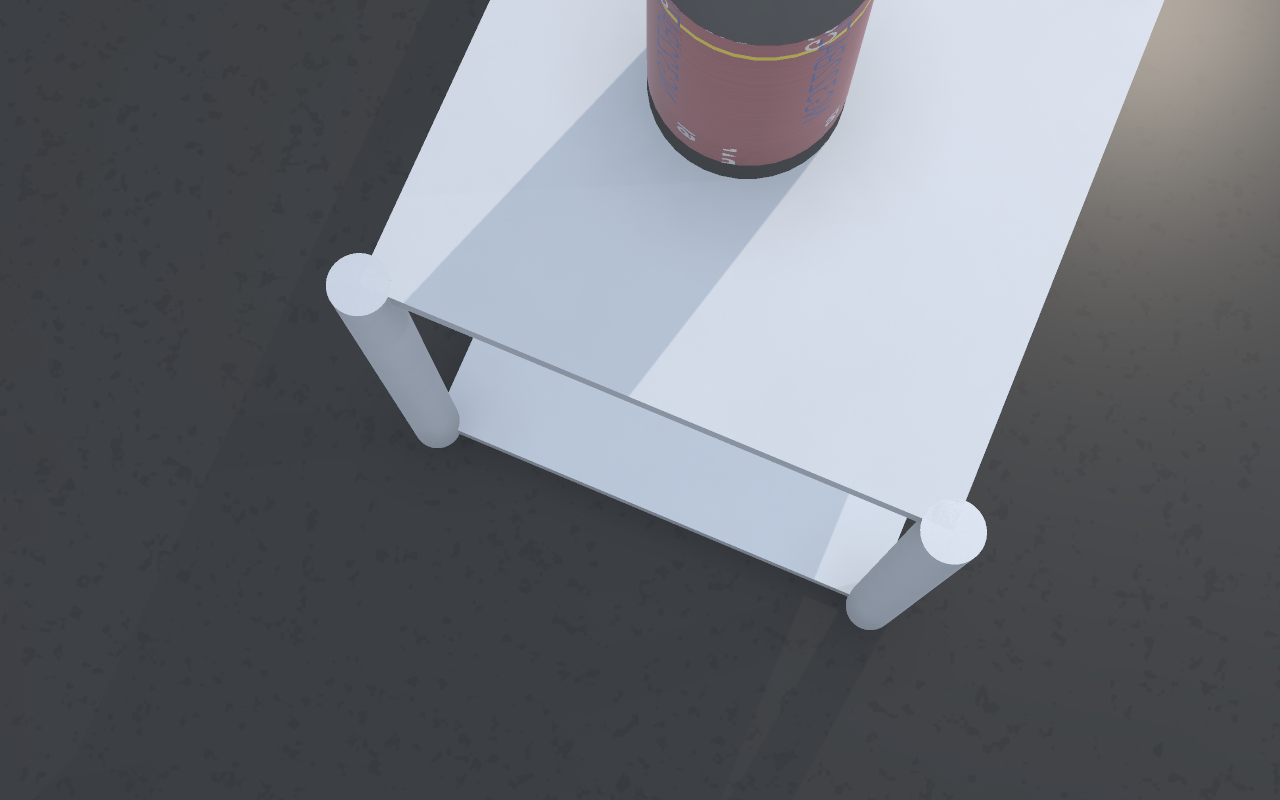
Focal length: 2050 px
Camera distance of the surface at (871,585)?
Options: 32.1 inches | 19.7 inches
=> 32.1 inches
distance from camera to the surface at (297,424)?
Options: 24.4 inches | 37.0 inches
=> 37.0 inches
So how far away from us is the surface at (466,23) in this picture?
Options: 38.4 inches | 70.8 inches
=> 38.4 inches
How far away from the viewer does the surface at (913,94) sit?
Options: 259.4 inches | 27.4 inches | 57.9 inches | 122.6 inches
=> 27.4 inches
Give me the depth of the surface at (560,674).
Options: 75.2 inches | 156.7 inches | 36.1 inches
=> 36.1 inches
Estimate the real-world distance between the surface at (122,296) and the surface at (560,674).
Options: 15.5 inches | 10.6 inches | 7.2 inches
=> 10.6 inches
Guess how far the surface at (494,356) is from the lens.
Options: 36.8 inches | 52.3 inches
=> 36.8 inches
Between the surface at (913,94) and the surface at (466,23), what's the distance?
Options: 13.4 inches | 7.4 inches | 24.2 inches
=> 13.4 inches
